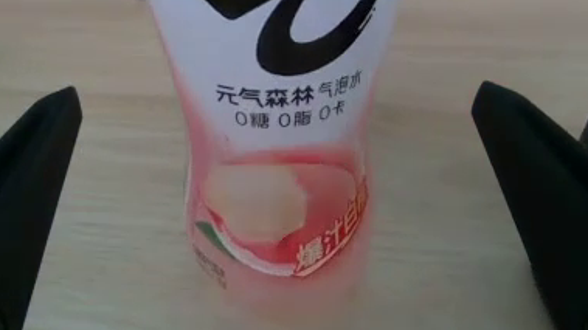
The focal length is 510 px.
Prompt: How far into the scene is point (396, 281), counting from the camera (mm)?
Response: 209 mm

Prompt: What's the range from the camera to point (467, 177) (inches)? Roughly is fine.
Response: 10 in

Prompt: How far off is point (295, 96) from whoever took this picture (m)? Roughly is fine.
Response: 0.11 m

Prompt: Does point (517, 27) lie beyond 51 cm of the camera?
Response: no

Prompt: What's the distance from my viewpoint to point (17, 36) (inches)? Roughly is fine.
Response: 13 in

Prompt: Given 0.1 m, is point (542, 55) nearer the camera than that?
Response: no

